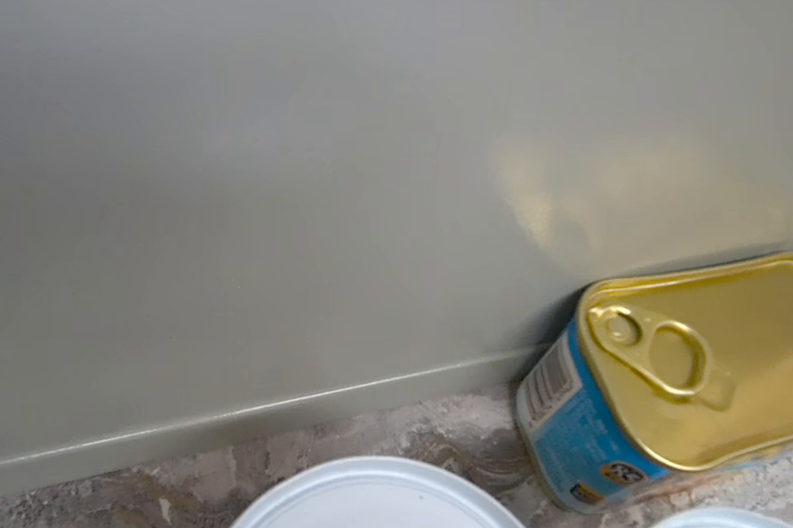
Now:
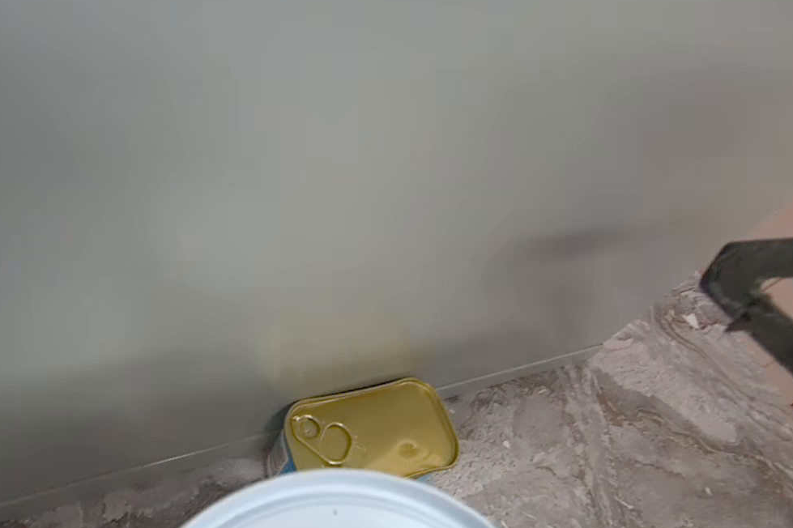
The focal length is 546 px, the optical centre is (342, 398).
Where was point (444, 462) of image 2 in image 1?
out of view
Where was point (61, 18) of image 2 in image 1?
out of view
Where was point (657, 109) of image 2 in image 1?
out of view
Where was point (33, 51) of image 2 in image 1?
out of view
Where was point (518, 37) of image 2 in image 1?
out of view
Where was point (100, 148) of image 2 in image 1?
out of view
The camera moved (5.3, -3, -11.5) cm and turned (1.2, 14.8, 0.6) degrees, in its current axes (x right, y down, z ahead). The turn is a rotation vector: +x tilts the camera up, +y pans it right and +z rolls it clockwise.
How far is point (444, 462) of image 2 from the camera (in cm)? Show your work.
Match in image 1: out of view, so can't triangulate
Estimated depth ≈ 30.6 cm
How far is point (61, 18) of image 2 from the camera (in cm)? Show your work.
Match in image 1: out of view, so can't triangulate
Estimated depth ≈ 9.3 cm
